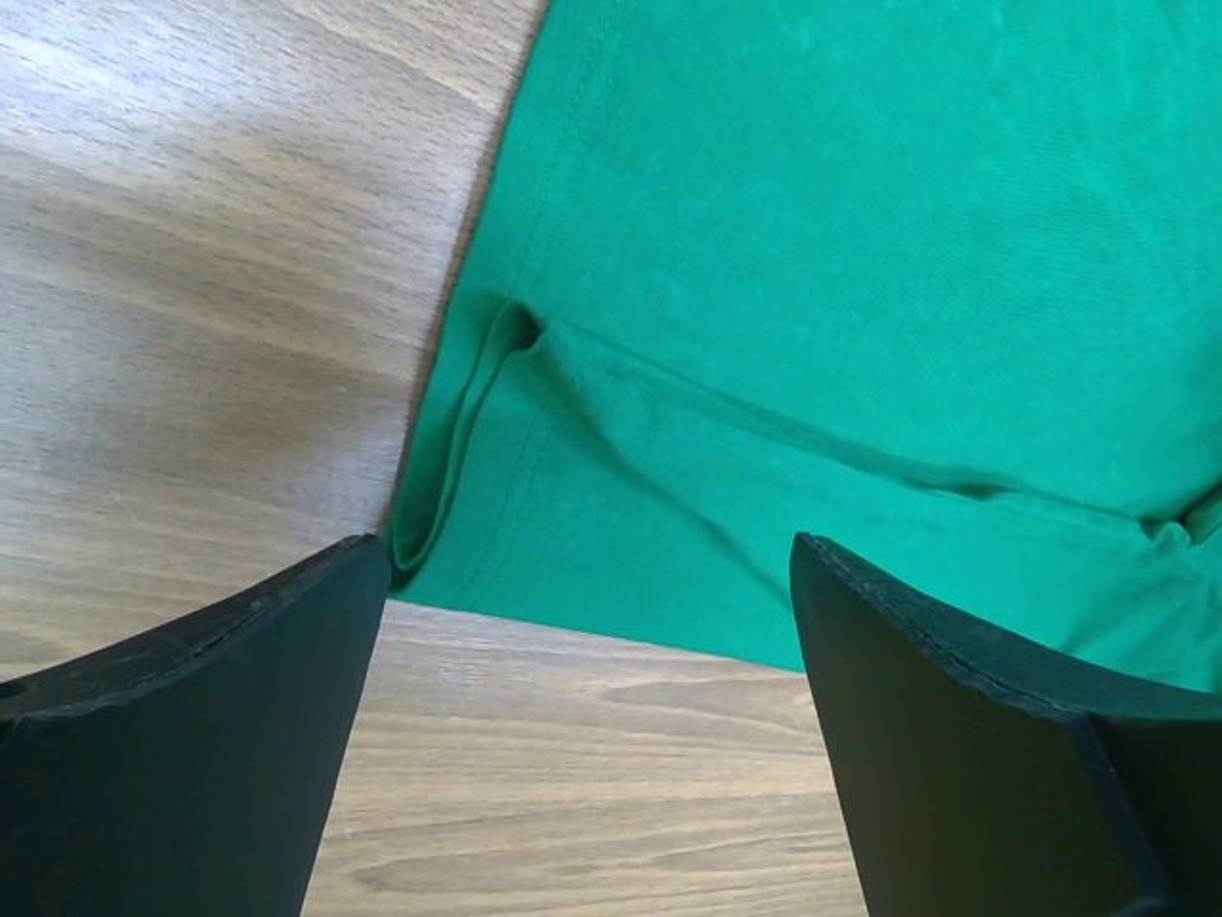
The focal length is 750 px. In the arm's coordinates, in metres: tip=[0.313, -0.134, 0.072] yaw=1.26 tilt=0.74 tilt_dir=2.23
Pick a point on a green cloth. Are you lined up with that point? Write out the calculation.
Green cloth: at (860, 272)
Spot straight below the gripper: (503, 481)
Error right in the image ≈ 0.121 m
Error up in the image ≈ 0.049 m
Image right, in the arm's axes = (cos(yaw), sin(yaw)) = (cos(1.26), sin(1.26)) = (0.306, 0.952)
Image up, in the arm's axes = (-sin(yaw), cos(yaw)) = (-0.952, 0.306)
Move = error right × image right + error up × image up = 0.121 × (0.306, 0.952) + 0.049 × (-0.952, 0.306) = (-0.010, 0.130) m
Goal = tip + move = (0.313, -0.134) + (-0.010, 0.130) = (0.303, -0.004) m
Distance to move = √((-0.010)² + 0.130²) = 0.130 m
Lined up (within 0.02 m)? 0.130 ≥ 0.02, so no
